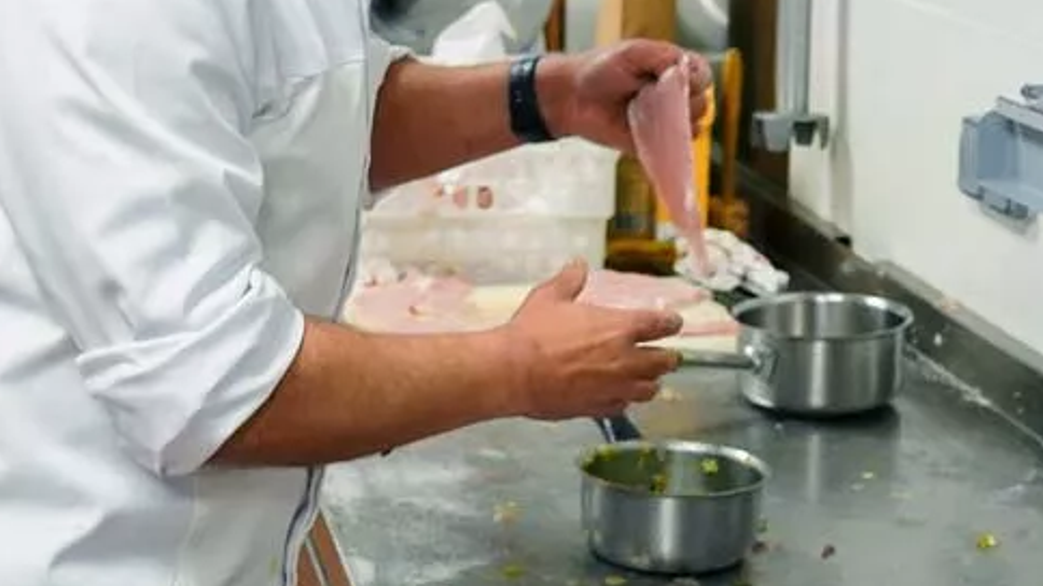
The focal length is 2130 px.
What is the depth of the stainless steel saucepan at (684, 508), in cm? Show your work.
Endpoints: (580, 506), (762, 506)
Physical span ~ 13.4 cm
Apparent span = 762 - 580 = 182 px
Depth = focal length * physical span / apparent span = 2130 * 13.4 / 182 = 156.8 cm
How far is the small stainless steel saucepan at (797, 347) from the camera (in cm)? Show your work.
Endpoints: (684, 353), (900, 368)
Physical span ~ 19.6 cm
Apparent span = sqrt((900 - 684)**2 + (368 - 353)**2) = 217 px
Depth = focal length * physical span / apparent span = 2130 * 19.6 / 217 = 192.4 cm
